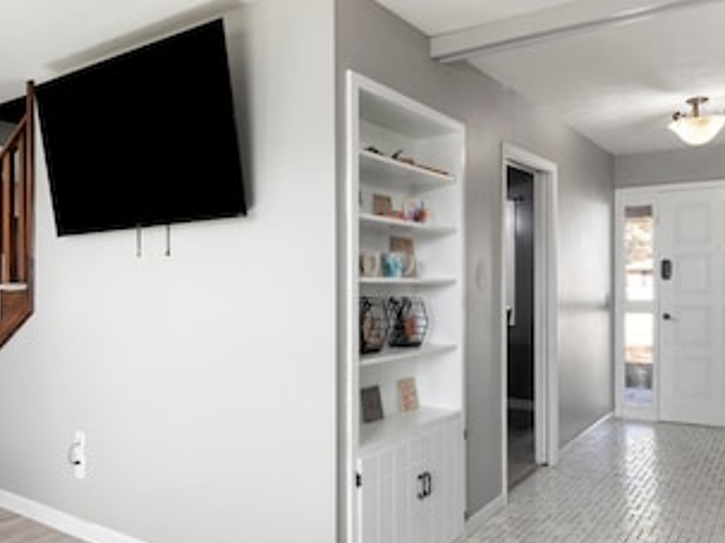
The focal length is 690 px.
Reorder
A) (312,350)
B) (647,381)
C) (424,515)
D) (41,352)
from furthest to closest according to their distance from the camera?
(647,381), (41,352), (424,515), (312,350)

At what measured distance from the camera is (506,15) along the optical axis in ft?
9.69

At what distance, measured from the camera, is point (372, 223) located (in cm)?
288

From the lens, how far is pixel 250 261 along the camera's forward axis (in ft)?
8.94

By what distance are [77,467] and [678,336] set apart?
4936 millimetres

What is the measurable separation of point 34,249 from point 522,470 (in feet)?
10.9

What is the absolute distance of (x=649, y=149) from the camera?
599 cm

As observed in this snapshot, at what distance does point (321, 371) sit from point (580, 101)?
2.81 metres

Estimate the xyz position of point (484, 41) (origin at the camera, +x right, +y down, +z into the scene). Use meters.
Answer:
(0.52, -0.99, 3.03)

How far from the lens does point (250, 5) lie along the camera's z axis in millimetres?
2762

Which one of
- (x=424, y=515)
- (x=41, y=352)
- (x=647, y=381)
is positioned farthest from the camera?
(x=647, y=381)

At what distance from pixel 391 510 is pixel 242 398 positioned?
0.75 meters

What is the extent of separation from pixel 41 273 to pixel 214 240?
136 centimetres

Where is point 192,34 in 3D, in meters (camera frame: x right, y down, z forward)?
(-0.66, -0.91, 2.63)

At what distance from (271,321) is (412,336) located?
2.74 ft

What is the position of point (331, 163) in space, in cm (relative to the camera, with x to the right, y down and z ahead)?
(-12, -39, 251)

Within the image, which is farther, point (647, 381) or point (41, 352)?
point (647, 381)

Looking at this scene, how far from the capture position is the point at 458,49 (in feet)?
10.2

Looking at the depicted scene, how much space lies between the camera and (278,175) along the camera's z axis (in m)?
2.66

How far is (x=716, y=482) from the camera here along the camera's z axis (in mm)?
4333

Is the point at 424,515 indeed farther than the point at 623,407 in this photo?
No

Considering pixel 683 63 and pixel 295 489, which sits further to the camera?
pixel 683 63

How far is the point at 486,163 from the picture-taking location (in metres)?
3.74
